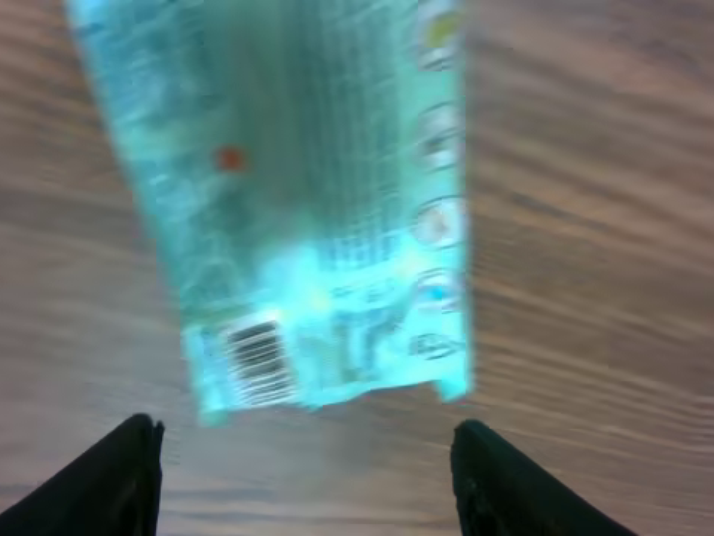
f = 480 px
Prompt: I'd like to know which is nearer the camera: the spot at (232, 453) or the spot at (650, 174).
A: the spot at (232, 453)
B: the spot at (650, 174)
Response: B

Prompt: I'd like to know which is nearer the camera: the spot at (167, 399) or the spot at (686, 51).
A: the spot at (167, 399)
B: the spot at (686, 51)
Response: B

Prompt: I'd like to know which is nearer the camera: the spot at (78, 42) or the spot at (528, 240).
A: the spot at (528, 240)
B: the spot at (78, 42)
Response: B

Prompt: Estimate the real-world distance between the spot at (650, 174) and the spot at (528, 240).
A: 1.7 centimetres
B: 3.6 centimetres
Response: B

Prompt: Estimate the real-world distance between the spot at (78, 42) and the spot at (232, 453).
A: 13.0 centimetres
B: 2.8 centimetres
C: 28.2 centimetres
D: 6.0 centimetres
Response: A

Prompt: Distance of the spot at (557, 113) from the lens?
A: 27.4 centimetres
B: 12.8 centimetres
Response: B

